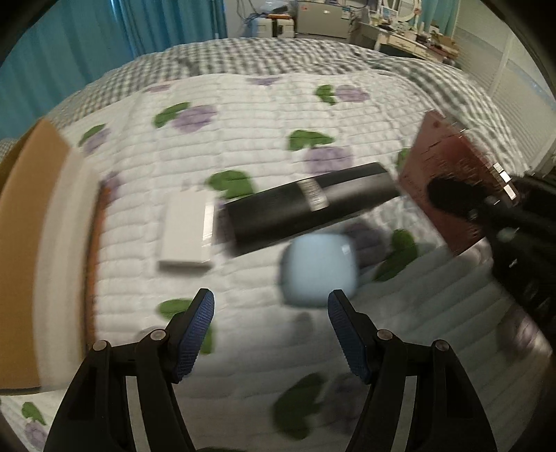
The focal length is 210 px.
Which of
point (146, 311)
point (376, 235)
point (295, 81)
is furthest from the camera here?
point (295, 81)

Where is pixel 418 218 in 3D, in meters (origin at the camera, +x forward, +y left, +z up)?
(0.137, -0.116, 0.015)

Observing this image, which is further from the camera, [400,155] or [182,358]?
[400,155]

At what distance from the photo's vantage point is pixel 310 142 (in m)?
0.192

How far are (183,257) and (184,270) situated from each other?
0.058 ft

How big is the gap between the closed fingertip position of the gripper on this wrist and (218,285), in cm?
3.9

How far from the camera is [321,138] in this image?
0.194 meters

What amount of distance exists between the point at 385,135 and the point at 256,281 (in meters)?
0.198

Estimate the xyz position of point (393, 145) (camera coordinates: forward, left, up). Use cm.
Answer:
(18.1, -13.0, 9.6)

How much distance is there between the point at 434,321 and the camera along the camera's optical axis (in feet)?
0.324

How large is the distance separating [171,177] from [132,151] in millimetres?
65

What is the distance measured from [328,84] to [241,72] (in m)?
0.122

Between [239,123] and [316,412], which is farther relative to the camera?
[239,123]

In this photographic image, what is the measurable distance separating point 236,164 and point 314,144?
7.8 cm

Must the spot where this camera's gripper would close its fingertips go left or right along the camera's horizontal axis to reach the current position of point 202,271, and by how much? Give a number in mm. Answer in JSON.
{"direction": "left", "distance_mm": 48}

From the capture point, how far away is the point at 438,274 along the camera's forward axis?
0.367 ft

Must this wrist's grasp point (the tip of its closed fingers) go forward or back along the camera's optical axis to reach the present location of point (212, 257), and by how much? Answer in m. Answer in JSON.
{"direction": "forward", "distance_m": 0.021}

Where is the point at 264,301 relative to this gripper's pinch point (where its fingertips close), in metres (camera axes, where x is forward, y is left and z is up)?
(0.010, 0.003, -0.008)

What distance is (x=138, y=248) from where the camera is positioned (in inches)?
5.86

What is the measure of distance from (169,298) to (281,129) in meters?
0.184

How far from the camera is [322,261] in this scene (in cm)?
14.4

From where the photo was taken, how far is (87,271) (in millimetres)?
124

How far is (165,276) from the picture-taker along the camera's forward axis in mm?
145

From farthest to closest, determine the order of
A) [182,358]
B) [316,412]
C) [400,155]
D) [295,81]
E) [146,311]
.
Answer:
[295,81] > [400,155] > [146,311] > [316,412] > [182,358]

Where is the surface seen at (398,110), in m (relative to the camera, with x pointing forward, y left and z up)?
(0.186, -0.153, 0.152)

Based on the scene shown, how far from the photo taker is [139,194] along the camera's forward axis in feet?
0.531

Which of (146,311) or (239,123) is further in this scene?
(239,123)
